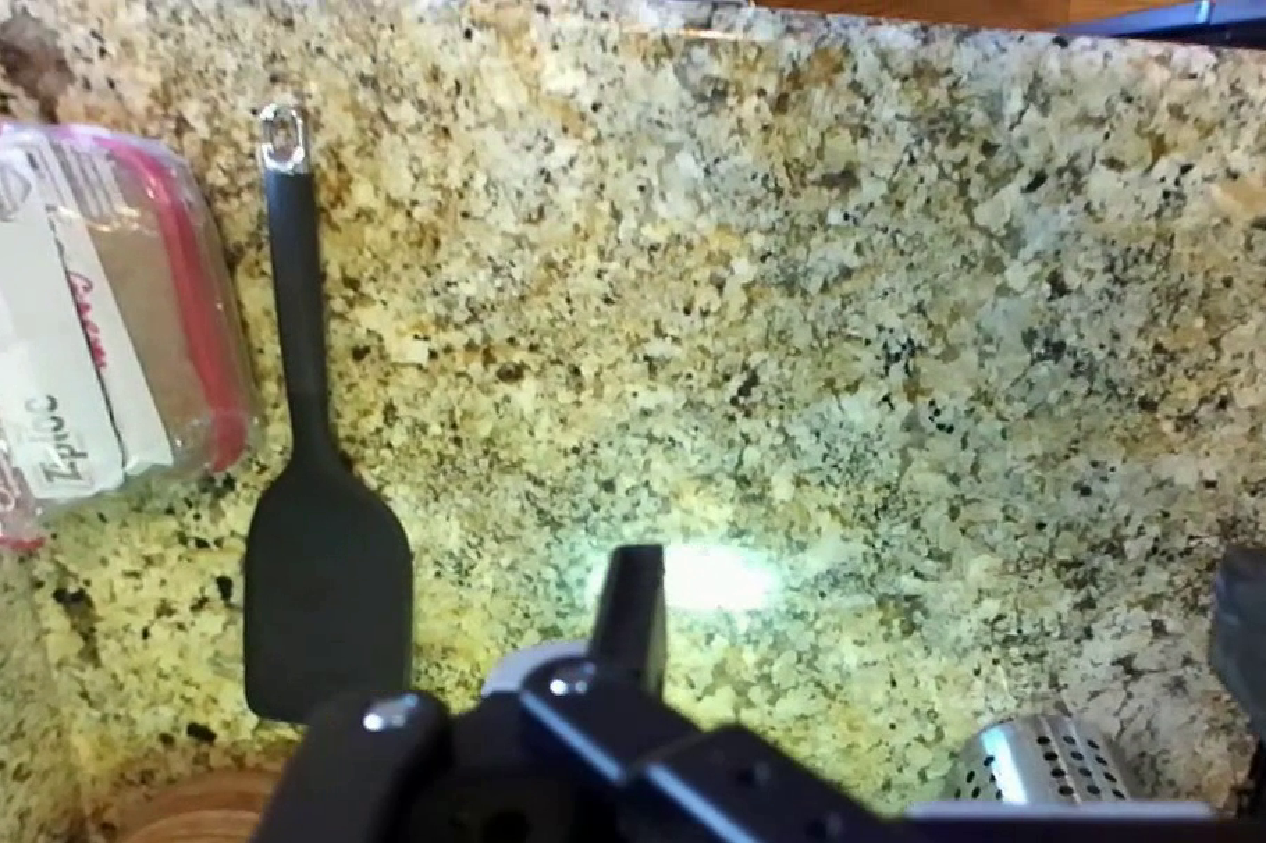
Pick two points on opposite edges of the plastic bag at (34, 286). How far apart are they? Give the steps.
Physical span ≈ 17.3 cm
Edge pixels: (0, 121), (79, 503)
Span in pixels = sqrt((79 - 0)^2 + (503 - 121)^2) = 390 px
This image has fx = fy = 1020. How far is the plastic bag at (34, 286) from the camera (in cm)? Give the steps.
Depth = focal length * physical span / span in pixels = 1020 * 17.3 / 390 = 45.2 cm
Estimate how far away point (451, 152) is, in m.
0.499
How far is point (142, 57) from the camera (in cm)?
48.2
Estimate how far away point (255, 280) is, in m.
0.522
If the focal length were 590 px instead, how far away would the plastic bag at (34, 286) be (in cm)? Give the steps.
Depth = focal length * physical span / span in pixels = 590 * 17.3 / 390 = 26.2 cm
